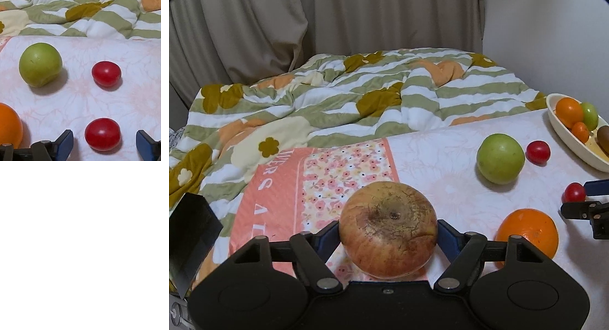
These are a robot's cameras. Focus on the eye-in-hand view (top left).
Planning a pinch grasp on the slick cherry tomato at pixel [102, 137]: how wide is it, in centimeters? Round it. 3 cm
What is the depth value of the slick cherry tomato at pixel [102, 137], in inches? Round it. 6 in
